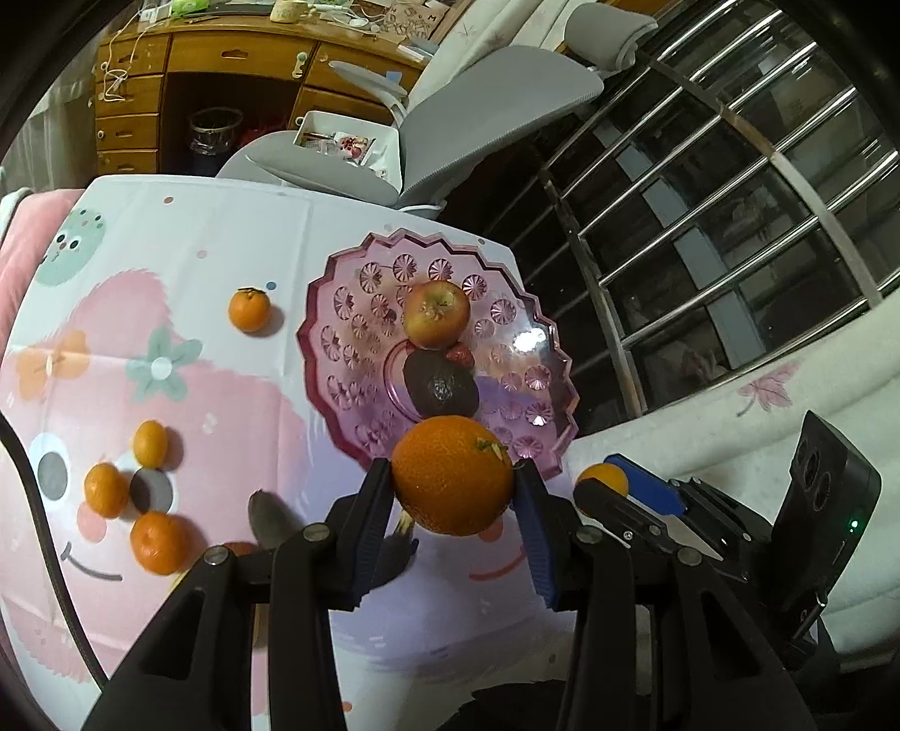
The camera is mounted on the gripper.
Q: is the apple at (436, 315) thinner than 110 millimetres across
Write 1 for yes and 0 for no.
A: 1
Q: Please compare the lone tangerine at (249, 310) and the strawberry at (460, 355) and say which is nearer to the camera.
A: The lone tangerine
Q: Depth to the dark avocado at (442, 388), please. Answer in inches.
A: 11.8 inches
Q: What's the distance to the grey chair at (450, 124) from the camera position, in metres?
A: 0.528 metres
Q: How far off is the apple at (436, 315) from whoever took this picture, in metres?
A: 0.312 metres
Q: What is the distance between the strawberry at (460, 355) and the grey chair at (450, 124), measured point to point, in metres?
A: 0.499 metres
